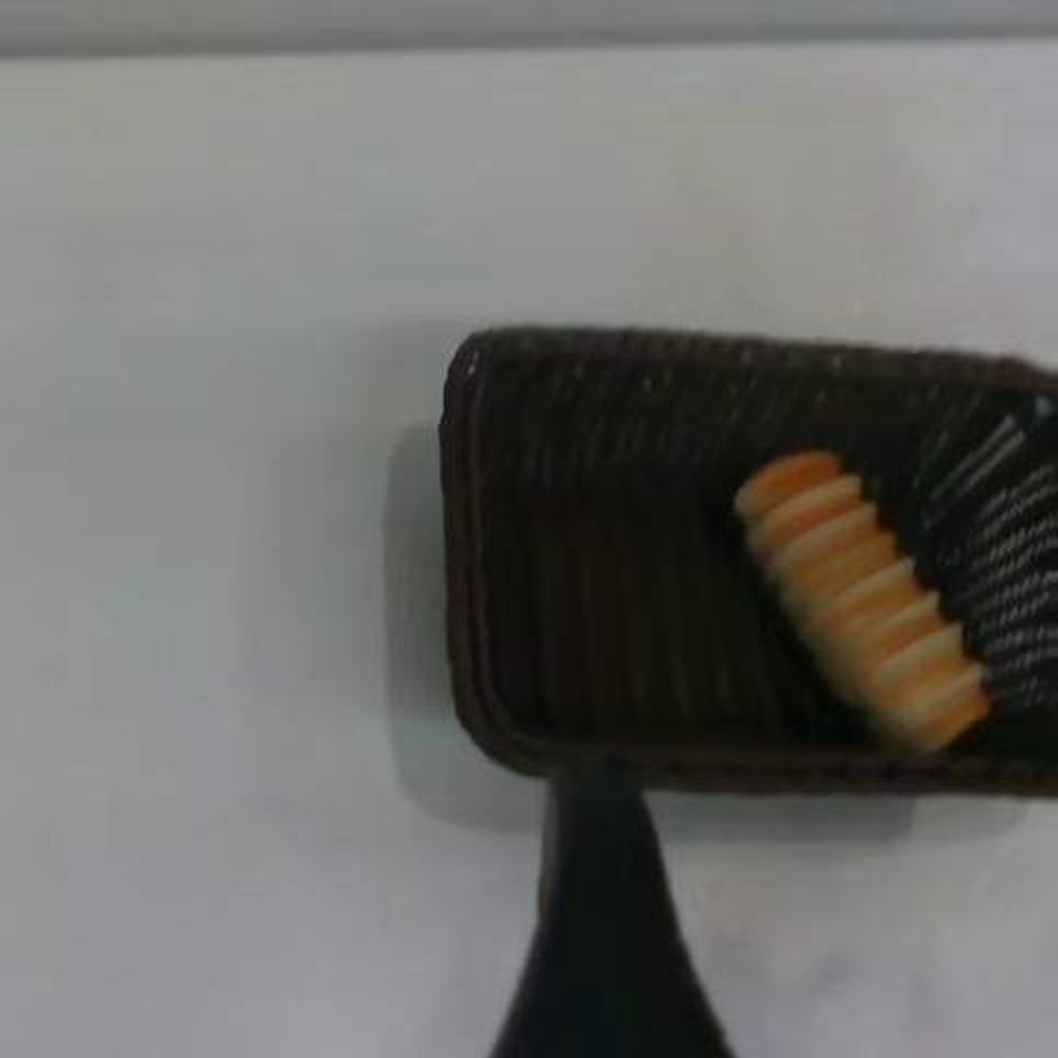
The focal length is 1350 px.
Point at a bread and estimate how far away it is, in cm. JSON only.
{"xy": [860, 599], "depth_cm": 60.1}
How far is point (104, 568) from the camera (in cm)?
62.0
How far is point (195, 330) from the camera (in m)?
0.679
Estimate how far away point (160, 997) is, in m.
0.547
